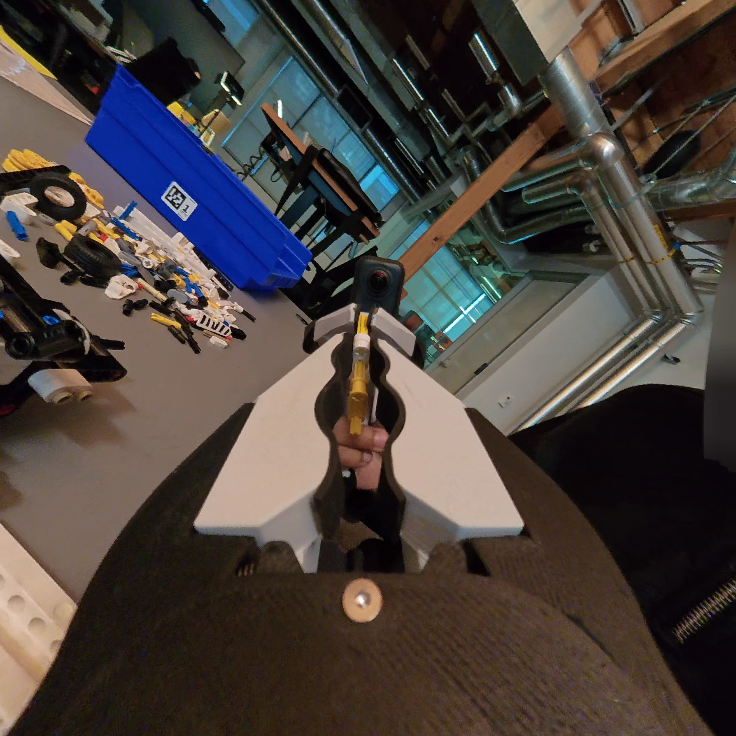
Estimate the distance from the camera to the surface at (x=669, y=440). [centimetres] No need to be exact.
About 26 cm
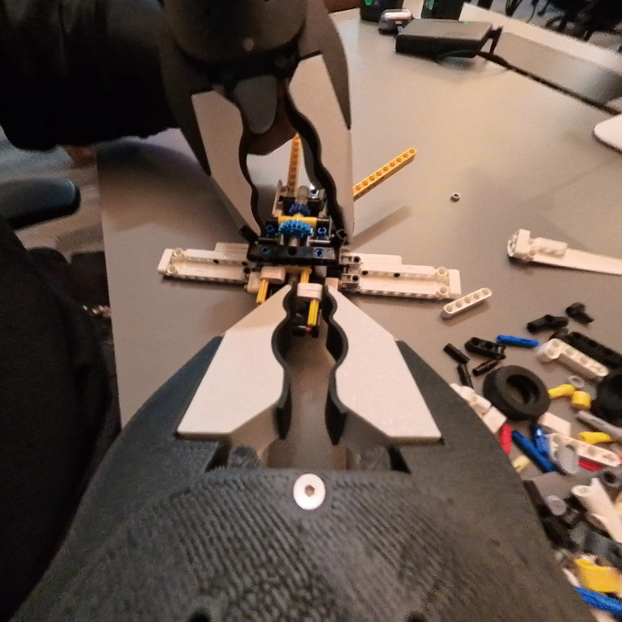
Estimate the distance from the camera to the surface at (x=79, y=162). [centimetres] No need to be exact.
About 151 cm
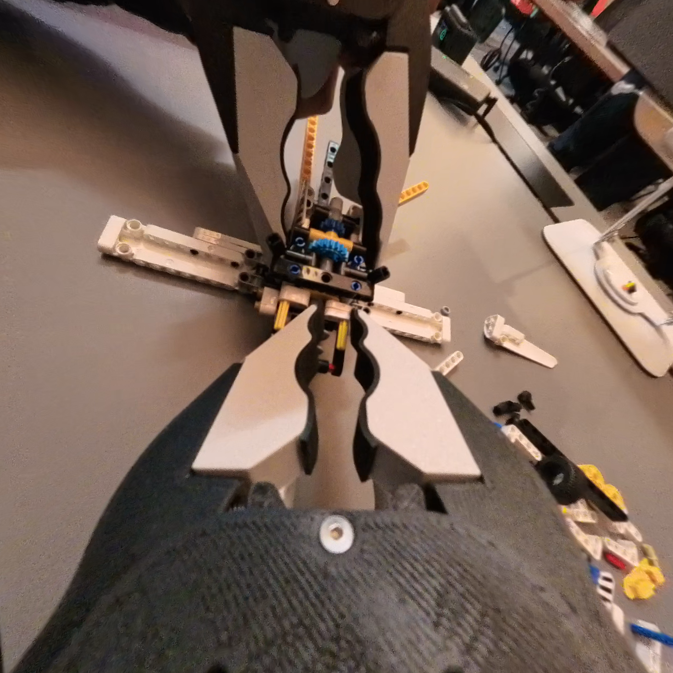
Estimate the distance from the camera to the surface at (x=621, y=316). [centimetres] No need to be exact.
About 36 cm
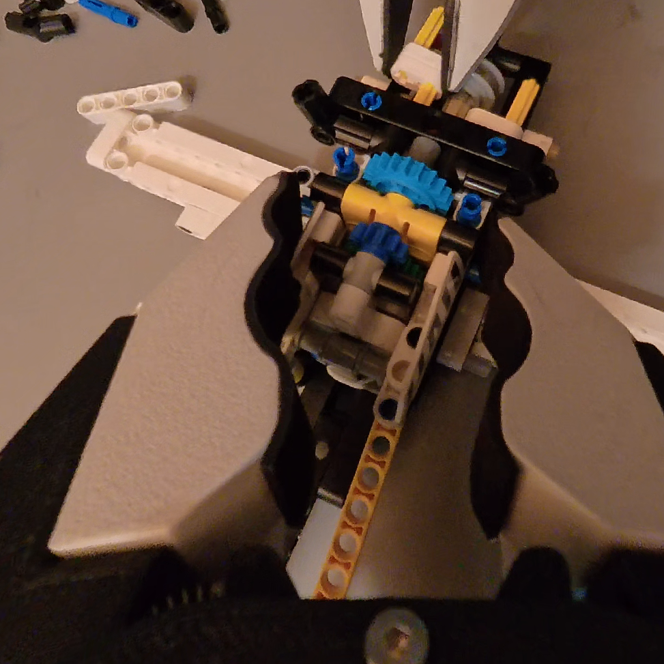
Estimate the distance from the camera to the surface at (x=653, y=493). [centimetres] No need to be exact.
About 7 cm
